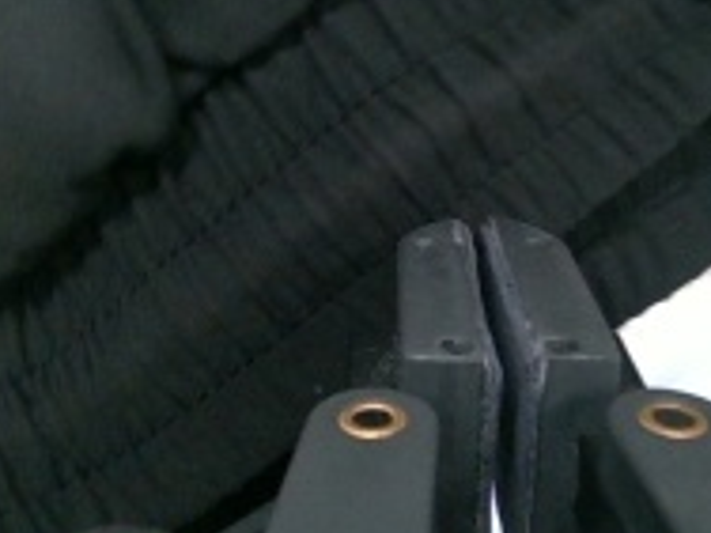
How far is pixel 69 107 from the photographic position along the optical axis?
103mm

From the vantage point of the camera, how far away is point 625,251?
0.115 metres

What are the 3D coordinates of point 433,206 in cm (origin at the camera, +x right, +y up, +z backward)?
(1.0, 0.8, -10.6)

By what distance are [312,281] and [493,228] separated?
0.079ft

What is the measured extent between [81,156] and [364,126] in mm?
36

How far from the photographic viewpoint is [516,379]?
3.09 inches

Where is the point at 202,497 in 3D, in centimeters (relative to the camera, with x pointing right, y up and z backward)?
(-1.9, -2.9, -10.3)

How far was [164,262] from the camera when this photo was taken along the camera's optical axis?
108 millimetres

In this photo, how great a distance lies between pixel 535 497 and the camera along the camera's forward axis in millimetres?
77

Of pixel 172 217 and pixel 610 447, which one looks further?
pixel 172 217

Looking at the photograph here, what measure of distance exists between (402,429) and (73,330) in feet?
0.196

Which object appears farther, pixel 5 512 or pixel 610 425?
pixel 5 512

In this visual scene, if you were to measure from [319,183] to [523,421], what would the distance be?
1.69 inches

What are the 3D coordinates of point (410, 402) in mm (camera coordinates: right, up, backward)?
(5, -11, -69)

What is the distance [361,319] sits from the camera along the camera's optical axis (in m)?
0.105

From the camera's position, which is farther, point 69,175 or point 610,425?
point 69,175

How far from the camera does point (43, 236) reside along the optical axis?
107 millimetres

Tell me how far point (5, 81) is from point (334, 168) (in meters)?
0.043

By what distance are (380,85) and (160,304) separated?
4.1 centimetres

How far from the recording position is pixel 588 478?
74 millimetres

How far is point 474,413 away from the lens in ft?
0.244
